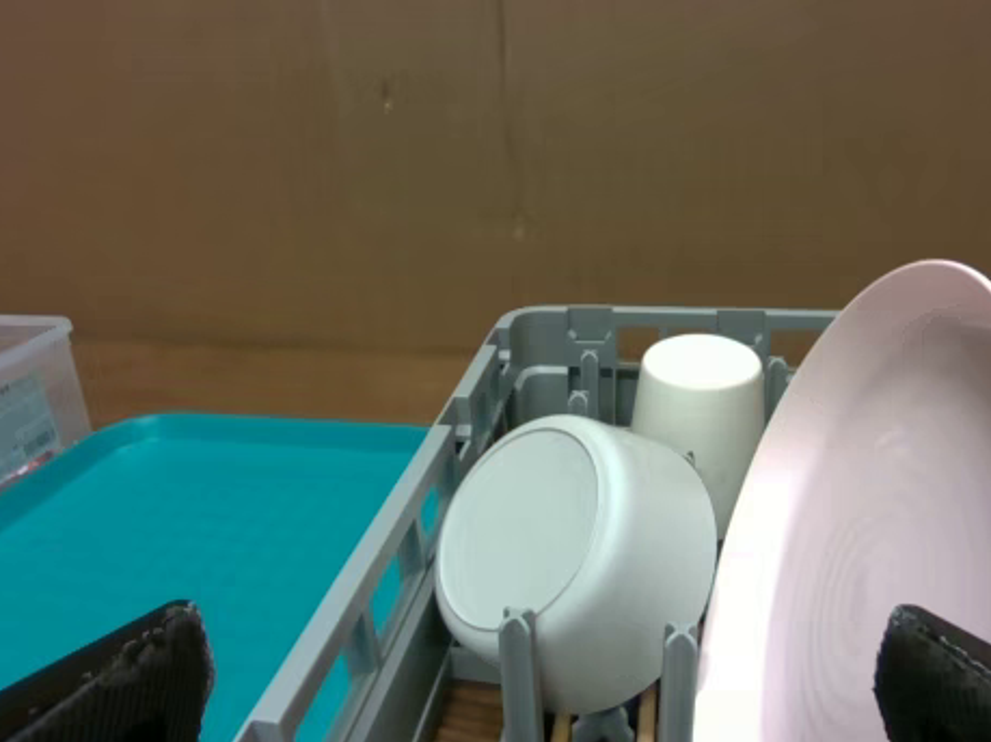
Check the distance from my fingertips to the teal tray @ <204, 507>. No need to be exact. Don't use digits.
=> Forty-one centimetres
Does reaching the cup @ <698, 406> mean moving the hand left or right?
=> Right
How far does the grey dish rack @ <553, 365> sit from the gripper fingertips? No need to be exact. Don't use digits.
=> Thirty-eight centimetres
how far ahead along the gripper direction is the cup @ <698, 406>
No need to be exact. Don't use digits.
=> Twenty-one centimetres
